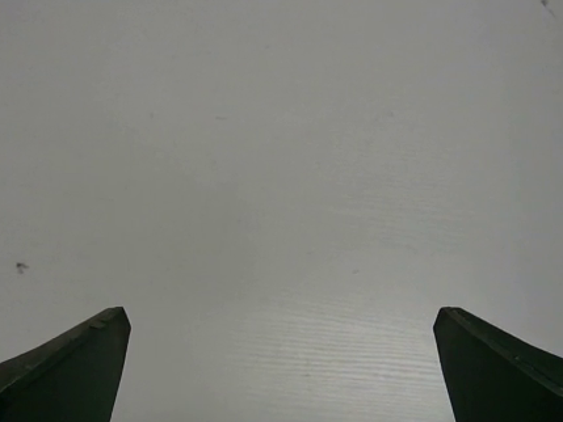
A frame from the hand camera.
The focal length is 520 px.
(1) What depth would a depth sensor at the camera report for the spot at (x=442, y=16)? Roughly is fine. Write numbers in words.
Solution: Fifty-one centimetres
(2) In terms of depth, which comes first from the camera: the spot at (x=438, y=366) or the spot at (x=540, y=159)?
Solution: The spot at (x=438, y=366)
(3) Range to the spot at (x=423, y=88)? Roughly is fine. Write numbers in words.
Solution: Forty-seven centimetres
(4) Guess how far the spot at (x=509, y=29) is from the lens. Roughly is fine. Write numbers in words.
Solution: Fifty centimetres
(5) How much distance lies between the spot at (x=175, y=345) and the spot at (x=36, y=341), point to point? Roughly is fine. Write numbers in words.
Solution: Eleven centimetres
